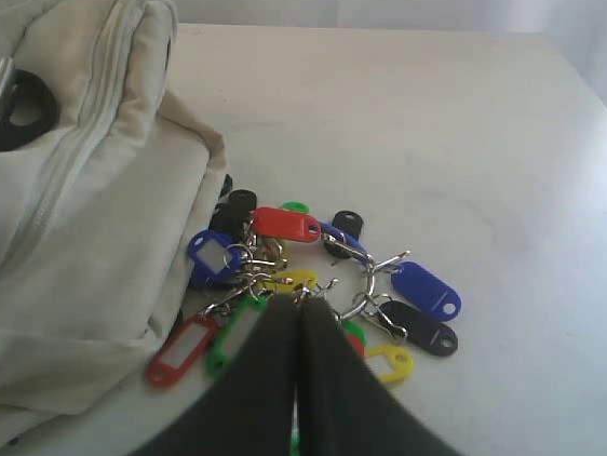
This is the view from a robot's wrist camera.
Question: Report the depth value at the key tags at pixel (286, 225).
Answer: 13.8 in

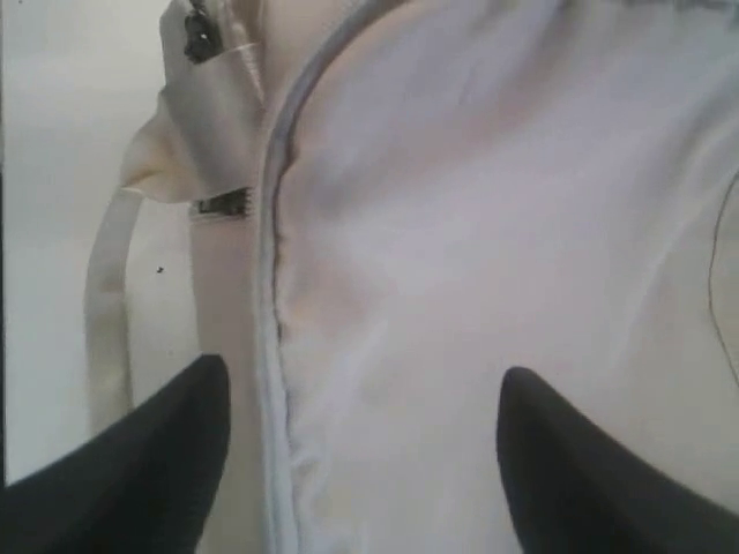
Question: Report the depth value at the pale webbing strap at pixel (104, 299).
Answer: 11.7 in

